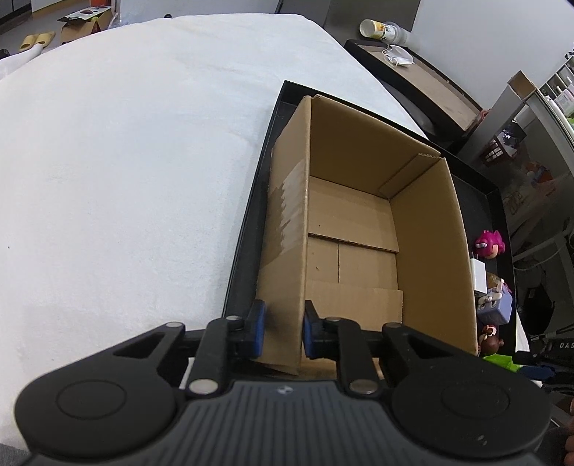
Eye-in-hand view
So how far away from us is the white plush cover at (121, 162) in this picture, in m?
The depth is 0.225 meters.
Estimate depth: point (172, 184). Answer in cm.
Looks like 23.1 centimeters.
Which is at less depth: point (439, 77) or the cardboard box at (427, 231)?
The cardboard box at (427, 231) is closer to the camera.
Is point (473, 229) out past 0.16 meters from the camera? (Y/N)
Y.
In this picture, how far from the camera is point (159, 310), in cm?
Approximately 18.3 centimeters.
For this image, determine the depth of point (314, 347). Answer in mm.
Looks like 95 millimeters.
